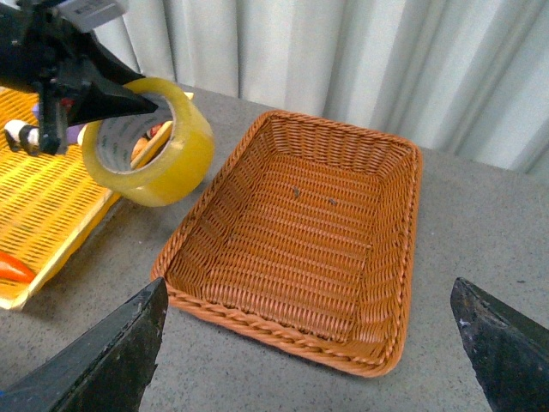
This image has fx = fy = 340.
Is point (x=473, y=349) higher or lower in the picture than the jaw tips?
lower
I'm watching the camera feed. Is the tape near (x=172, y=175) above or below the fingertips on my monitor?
above
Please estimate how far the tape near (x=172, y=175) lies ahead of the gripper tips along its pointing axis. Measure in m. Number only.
0.190
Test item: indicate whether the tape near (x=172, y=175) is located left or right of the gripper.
left
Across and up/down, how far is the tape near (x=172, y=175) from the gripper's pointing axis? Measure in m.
left: 0.095, down: 0.050
